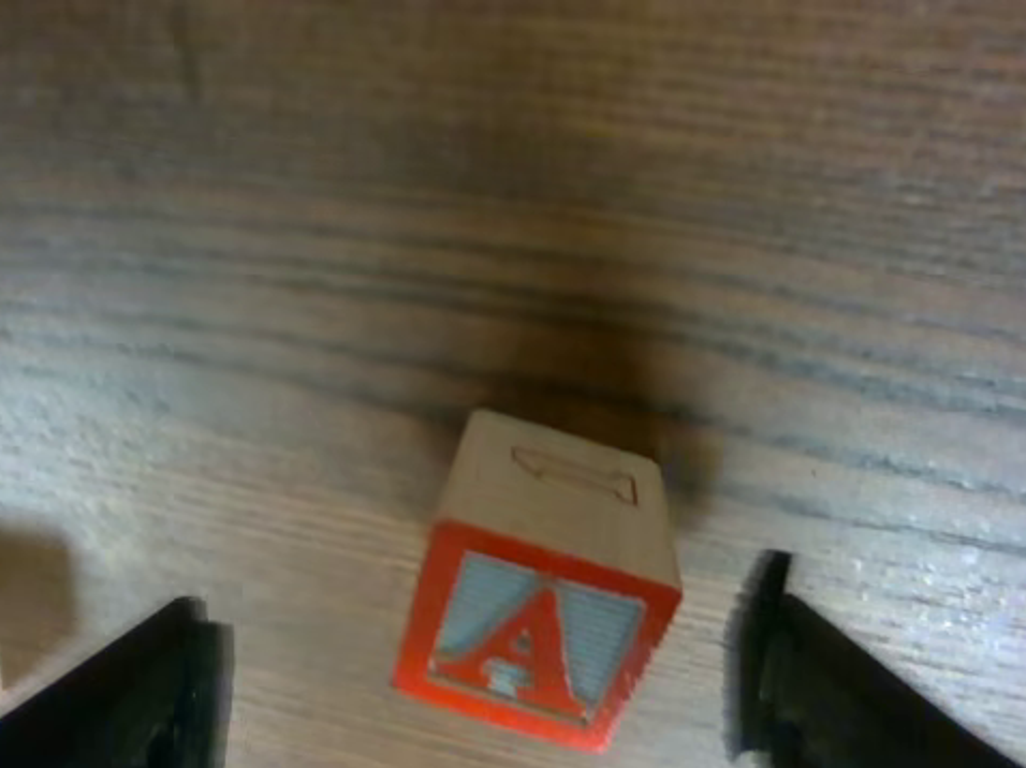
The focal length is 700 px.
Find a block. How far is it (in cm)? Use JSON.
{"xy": [550, 586], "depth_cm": 8.5}
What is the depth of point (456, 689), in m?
0.094
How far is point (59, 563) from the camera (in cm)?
13.9
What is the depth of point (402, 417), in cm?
11.2
